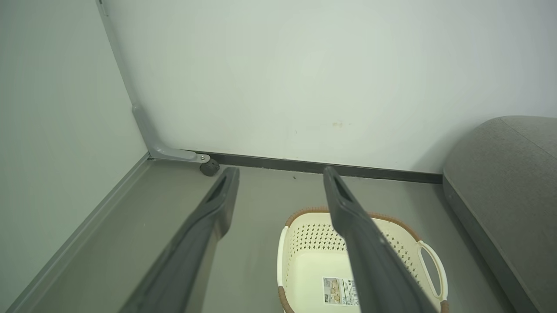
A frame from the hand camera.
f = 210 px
Euclidean distance the spot at (471, 18) to the spot at (158, 108) (millimetres): 880
far object the spot at (374, 54) vs the spot at (447, 191): spot at (447, 191)
estimated depth of the spot at (463, 26) (millimetres): 470
